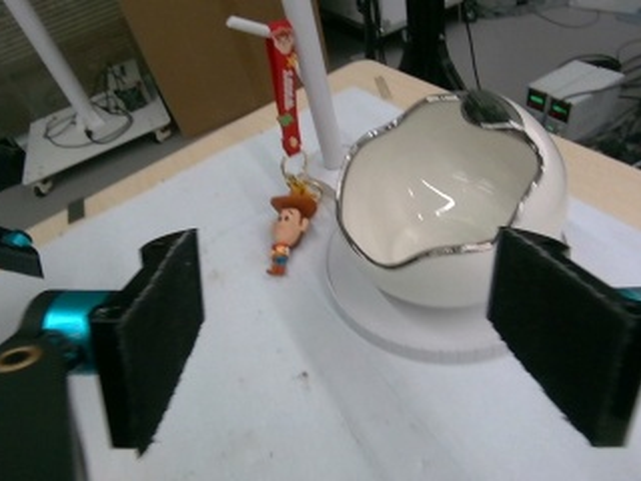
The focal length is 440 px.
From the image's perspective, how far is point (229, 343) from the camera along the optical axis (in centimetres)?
31.2

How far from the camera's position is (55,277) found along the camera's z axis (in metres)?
0.41

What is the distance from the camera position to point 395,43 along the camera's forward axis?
204.3cm

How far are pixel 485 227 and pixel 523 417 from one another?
0.382 ft

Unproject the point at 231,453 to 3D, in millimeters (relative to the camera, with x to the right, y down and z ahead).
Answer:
(-53, 127, 256)

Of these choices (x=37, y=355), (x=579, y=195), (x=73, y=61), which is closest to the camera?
(x=37, y=355)

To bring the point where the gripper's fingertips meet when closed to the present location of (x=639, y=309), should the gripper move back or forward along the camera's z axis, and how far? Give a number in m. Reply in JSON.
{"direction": "back", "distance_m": 0.044}

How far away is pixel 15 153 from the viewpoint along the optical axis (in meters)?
1.94

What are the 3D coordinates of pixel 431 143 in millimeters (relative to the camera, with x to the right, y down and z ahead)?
(76, -66, 301)

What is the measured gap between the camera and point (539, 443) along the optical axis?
22.9cm

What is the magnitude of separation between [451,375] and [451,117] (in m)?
0.16

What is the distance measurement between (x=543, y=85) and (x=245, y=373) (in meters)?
1.37

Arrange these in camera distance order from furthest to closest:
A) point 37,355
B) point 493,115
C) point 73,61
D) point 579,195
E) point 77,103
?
point 73,61
point 77,103
point 579,195
point 493,115
point 37,355

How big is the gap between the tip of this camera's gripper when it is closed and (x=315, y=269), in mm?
233

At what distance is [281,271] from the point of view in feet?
1.14

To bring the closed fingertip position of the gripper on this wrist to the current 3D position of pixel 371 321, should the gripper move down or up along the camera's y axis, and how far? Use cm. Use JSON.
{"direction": "down", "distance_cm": 4.6}

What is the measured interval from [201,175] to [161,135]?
158.7 centimetres

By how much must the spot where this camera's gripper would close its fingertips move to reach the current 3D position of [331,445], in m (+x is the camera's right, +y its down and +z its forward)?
(0.003, 0.111, 0.135)

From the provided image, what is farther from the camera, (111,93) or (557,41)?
(111,93)

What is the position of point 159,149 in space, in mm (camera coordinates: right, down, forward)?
(-711, -402, 1884)

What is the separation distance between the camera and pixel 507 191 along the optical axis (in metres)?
0.27

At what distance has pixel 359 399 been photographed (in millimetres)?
263

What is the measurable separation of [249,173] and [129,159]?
163.6 cm

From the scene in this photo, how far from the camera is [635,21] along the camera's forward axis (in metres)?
1.80

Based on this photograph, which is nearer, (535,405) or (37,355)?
(37,355)

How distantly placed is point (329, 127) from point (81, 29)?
7.268ft
